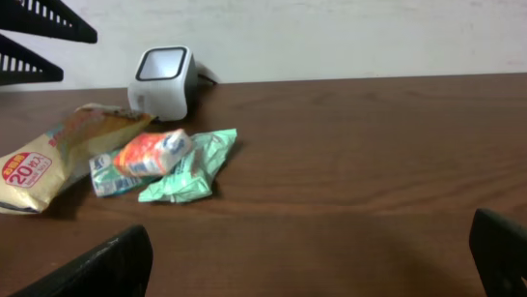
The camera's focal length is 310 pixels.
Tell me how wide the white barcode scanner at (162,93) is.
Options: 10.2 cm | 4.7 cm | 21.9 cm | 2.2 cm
10.2 cm
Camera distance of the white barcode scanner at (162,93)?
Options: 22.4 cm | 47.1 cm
47.1 cm
